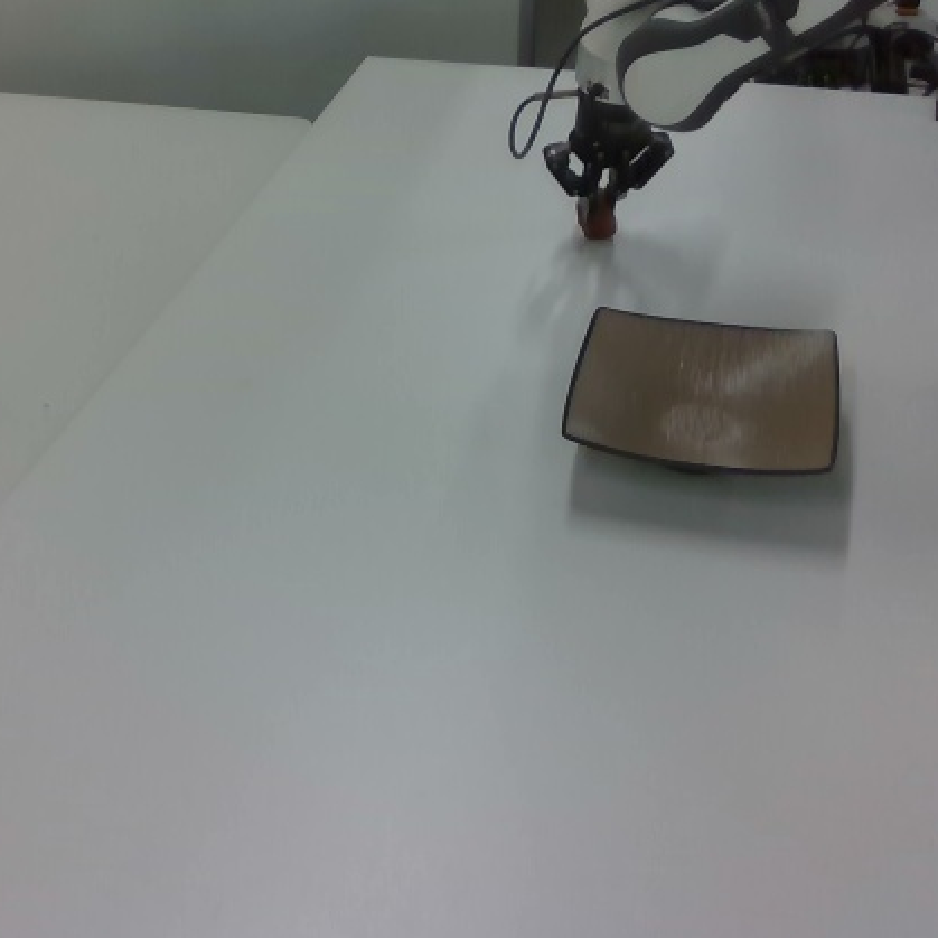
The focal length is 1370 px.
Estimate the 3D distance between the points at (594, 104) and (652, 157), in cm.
11.8
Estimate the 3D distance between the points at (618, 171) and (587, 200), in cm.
5.4
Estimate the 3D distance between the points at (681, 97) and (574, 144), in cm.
24.3
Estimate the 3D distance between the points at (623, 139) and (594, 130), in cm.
3.0
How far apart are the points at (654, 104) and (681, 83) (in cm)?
3.1
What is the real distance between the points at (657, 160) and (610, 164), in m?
0.048
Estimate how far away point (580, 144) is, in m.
1.388
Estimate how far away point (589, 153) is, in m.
1.398
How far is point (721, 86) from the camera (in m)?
1.133
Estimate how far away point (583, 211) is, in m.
1.469
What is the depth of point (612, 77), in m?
1.289
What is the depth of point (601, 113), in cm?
133.4
